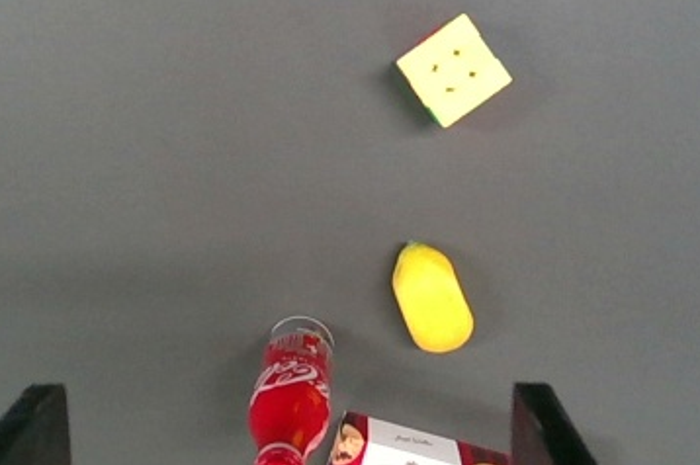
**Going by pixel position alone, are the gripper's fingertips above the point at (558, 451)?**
yes

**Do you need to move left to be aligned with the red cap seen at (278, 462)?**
yes

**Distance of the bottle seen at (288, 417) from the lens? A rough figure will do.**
18 inches

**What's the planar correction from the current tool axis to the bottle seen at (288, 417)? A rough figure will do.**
1 inch to the left, then 6 inches down

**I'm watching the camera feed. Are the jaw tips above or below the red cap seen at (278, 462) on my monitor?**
above

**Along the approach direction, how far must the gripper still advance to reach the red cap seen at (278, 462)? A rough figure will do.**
10 inches

